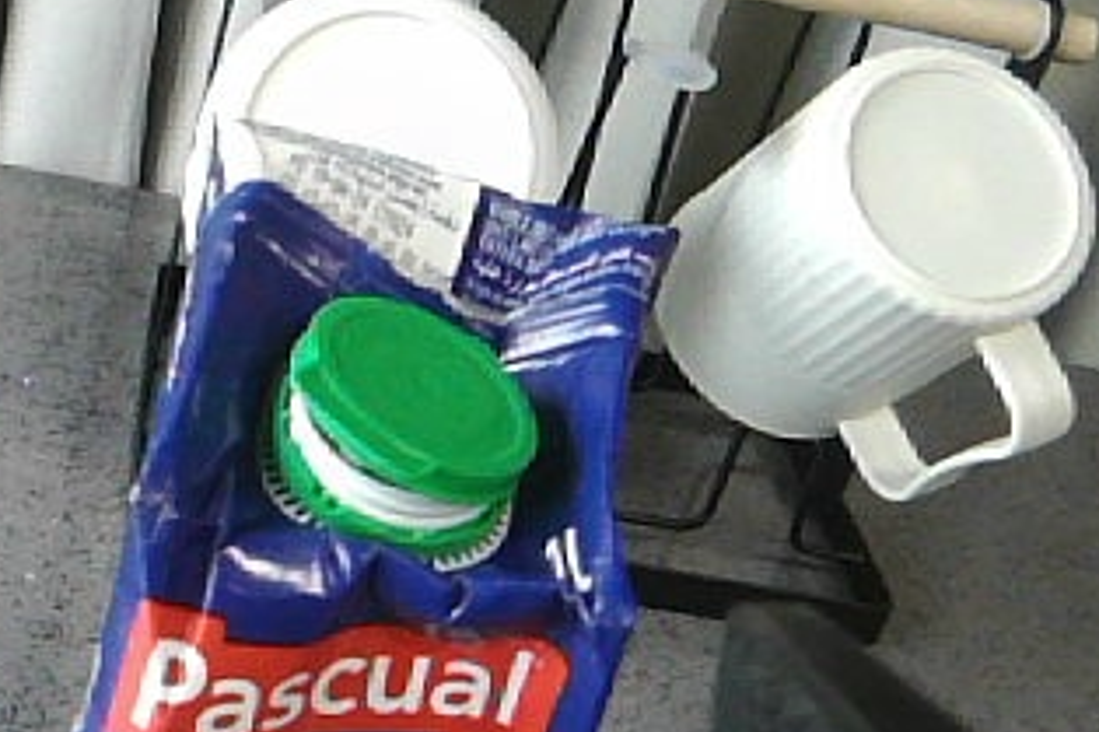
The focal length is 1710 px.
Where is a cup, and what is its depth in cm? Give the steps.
Location: (904, 229)
Edge pixels: (747, 423), (1076, 151)
Size in the image = sqrt((1076 - 747)^2 + (423 - 151)^2) = 427 px
Actual size: about 11.4 cm
Depth = focal length * actual size / size in the image = 1710 * 11.4 / 427 = 45.7 cm
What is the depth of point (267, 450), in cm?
19.8
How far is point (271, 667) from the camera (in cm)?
18.7
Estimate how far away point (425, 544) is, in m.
0.19
